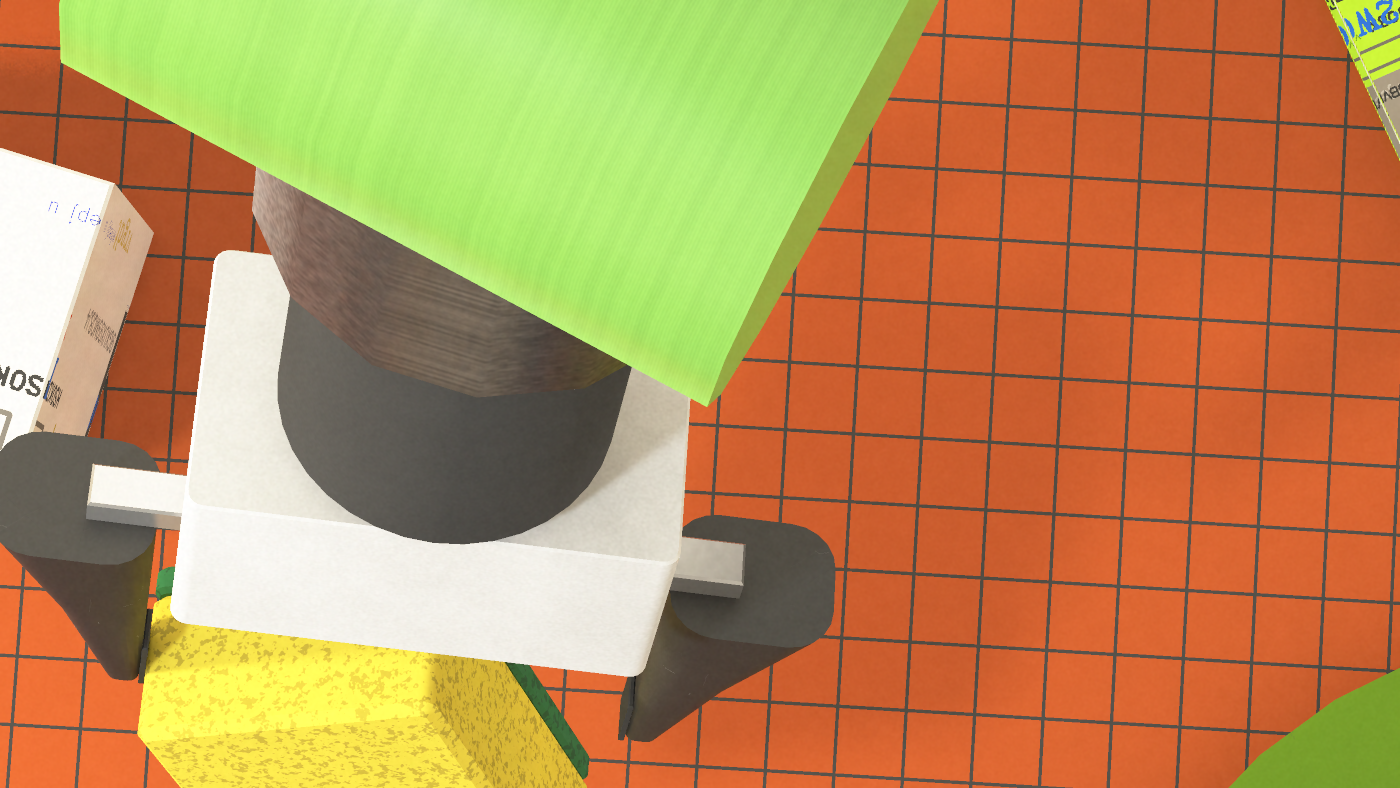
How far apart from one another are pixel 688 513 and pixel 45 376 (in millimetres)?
162

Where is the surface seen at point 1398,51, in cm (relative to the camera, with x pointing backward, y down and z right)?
(-110.7, -7.9, 16.2)

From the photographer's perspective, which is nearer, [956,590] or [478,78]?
[478,78]

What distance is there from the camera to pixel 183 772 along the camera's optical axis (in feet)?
3.035

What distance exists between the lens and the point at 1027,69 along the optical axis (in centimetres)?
111.7

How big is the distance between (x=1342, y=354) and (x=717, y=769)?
17.4 centimetres

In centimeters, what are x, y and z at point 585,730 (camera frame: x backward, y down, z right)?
(-110.1, 7.8, -2.6)

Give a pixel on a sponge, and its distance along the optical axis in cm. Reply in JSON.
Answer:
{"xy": [343, 714], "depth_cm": 90.4}

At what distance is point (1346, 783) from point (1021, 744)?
7.5 centimetres

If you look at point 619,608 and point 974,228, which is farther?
point 974,228

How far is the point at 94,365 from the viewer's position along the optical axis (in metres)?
1.084

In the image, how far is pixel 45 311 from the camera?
103.0cm

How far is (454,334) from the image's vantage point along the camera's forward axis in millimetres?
749

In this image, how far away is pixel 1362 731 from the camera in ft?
3.564

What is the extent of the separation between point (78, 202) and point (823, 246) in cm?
18.2

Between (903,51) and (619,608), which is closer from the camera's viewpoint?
(903,51)

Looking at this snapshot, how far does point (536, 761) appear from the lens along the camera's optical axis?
0.956 m

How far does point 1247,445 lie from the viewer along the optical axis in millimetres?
1108
